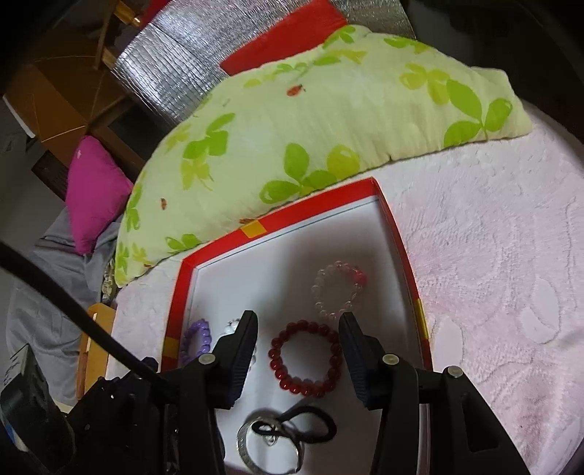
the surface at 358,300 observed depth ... 166 mm
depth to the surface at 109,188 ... 528 mm
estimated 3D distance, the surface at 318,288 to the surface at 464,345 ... 128 mm
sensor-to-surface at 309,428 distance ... 131 mm
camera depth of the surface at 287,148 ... 219 mm
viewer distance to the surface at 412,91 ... 156 mm
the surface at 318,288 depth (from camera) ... 188 mm
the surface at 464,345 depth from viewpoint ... 114 mm
